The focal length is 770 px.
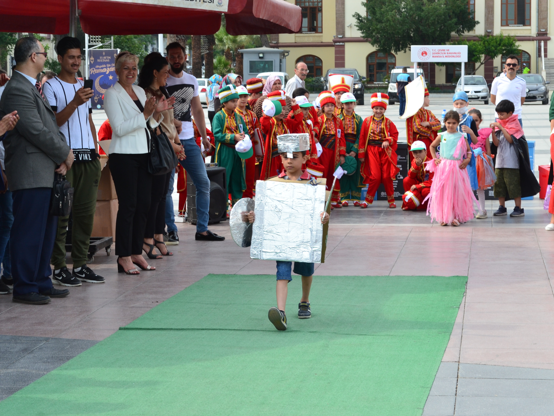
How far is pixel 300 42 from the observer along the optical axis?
61568mm

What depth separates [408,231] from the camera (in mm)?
9606

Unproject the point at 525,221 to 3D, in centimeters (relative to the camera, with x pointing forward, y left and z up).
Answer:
(1001, -323, -18)

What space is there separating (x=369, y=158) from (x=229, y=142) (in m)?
2.39

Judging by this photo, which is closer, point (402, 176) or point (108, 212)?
point (108, 212)

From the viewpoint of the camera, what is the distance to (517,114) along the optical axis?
1096 centimetres

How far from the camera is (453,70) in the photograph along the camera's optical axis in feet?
184

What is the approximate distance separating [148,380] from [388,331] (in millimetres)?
1739

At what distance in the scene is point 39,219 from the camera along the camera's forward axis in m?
6.04

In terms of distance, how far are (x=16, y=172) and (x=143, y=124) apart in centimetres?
131

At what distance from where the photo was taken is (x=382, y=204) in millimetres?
12153

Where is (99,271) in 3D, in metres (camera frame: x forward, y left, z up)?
(7.49, 1.73, -0.61)

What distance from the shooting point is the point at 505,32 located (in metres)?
57.7

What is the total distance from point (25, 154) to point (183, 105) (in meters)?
2.57

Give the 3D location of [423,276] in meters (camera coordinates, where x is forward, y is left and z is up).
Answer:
(7.00, -1.33, -0.62)

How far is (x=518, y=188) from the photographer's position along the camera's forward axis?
10368 millimetres

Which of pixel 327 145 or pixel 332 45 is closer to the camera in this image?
pixel 327 145

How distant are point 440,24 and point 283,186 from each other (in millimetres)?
51404

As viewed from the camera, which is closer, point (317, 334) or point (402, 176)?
point (317, 334)

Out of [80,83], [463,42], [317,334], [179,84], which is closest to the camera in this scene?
[317,334]

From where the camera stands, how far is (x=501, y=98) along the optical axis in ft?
40.4

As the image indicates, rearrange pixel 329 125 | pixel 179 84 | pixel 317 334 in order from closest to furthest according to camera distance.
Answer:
pixel 317 334 < pixel 179 84 < pixel 329 125

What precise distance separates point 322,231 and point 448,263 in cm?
266
